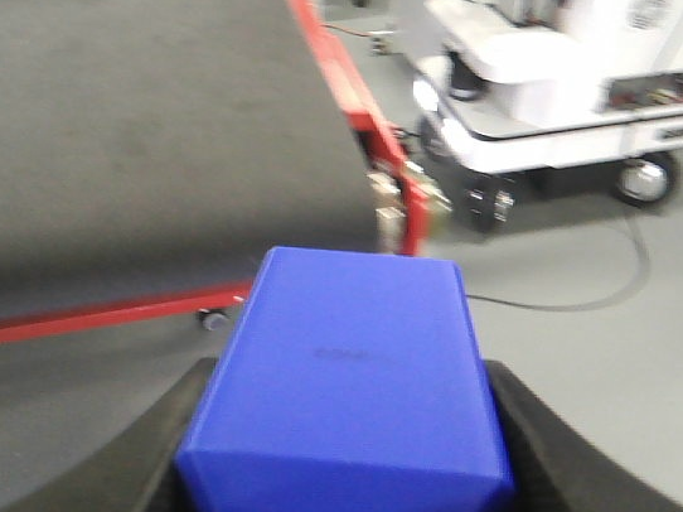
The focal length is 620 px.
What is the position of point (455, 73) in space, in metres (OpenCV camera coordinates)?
(0.313, -0.500, 1.703)

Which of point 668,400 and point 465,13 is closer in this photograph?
point 668,400

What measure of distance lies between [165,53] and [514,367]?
1033 mm

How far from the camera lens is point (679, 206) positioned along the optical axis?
191.0 cm

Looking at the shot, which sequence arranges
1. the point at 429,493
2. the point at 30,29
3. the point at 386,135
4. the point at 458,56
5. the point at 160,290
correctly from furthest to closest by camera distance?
the point at 458,56 > the point at 30,29 > the point at 386,135 > the point at 160,290 > the point at 429,493

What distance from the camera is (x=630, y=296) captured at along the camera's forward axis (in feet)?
5.294

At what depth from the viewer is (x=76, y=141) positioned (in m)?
0.620

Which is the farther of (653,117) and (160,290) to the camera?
(653,117)

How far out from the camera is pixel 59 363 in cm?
141.7

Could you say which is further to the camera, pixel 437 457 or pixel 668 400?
pixel 668 400

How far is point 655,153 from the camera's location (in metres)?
1.818

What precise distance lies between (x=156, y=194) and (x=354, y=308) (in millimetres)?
491

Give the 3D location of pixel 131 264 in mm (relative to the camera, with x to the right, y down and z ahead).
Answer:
(-182, 7, 548)

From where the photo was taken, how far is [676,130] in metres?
1.739

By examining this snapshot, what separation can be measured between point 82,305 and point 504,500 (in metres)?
0.533

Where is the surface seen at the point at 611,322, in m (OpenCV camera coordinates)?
(0.670, 0.164, 1.546)

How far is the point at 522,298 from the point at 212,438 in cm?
160.1

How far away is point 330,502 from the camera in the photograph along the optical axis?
0.275 feet

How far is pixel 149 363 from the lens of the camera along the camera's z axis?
1.393 m

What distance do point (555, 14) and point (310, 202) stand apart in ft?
4.149

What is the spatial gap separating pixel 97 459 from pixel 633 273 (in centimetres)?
179.2

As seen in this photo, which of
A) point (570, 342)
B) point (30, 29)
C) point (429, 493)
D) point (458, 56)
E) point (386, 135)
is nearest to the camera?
point (429, 493)

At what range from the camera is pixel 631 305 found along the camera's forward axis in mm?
1590
